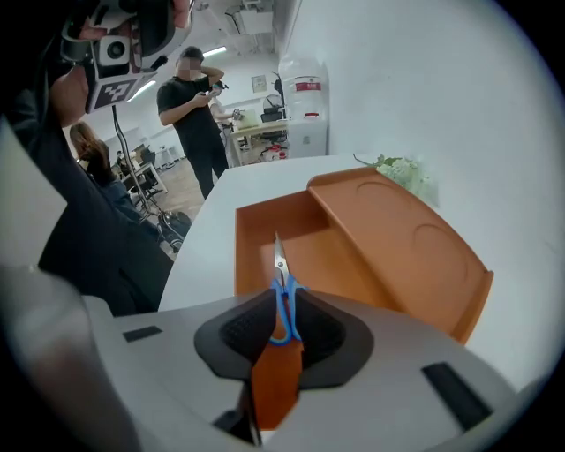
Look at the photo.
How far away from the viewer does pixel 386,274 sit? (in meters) roughly 0.089 meters
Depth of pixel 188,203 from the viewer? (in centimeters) roughly 154.1 centimeters
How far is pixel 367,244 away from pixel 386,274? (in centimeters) roughly 3.2 centimeters
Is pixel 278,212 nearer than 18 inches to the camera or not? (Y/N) Y
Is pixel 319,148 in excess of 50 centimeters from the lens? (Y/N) Y
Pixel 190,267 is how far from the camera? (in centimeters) roughly 17.7 centimeters
